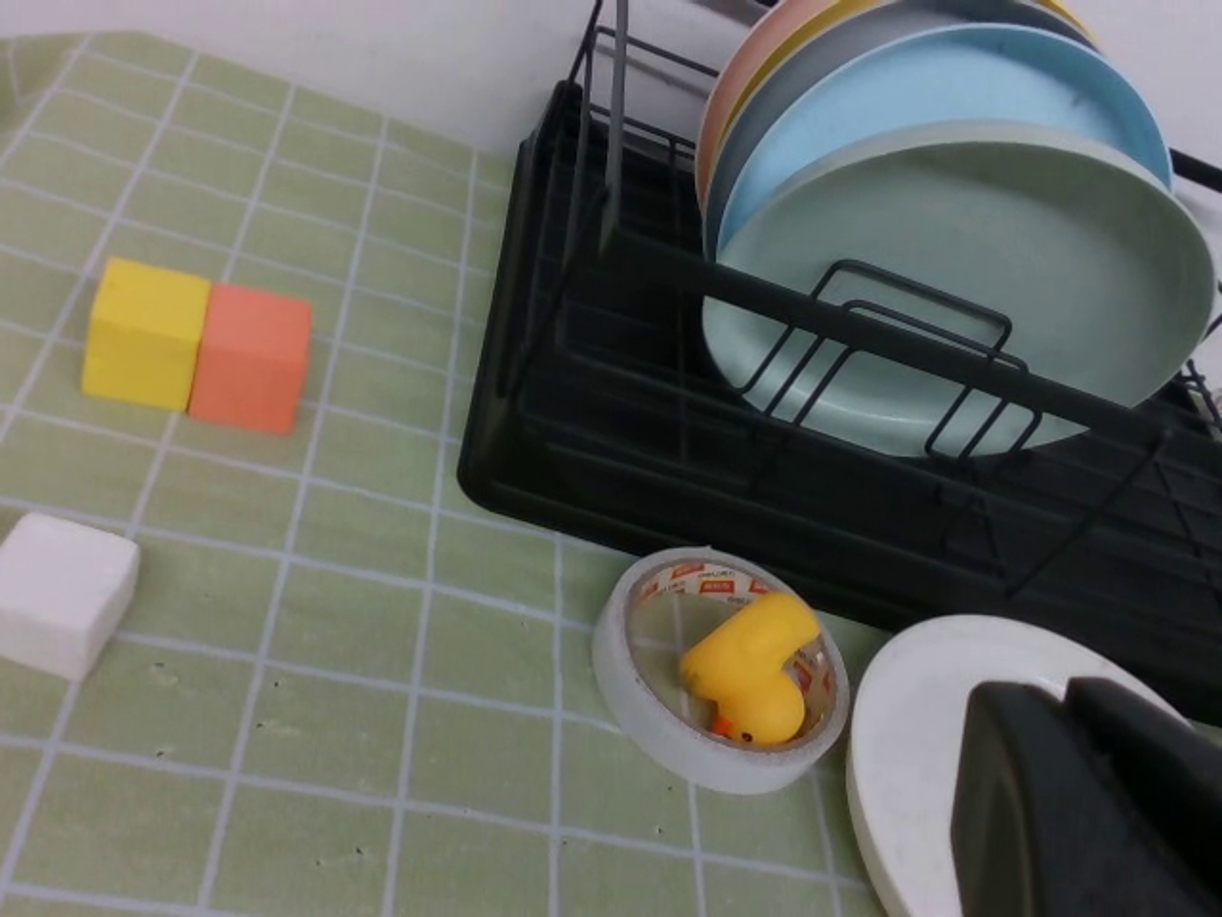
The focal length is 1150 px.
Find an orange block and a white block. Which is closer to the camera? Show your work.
Orange block: at (251, 356), depth: about 42.5 cm
White block: at (62, 595), depth: about 33.8 cm
Comparison: 33.8 < 42.5
Closer: white block
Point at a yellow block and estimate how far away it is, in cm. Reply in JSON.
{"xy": [151, 335], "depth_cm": 41.3}
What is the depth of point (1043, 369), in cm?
50.9
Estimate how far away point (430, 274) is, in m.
0.57
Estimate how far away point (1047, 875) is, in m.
0.08
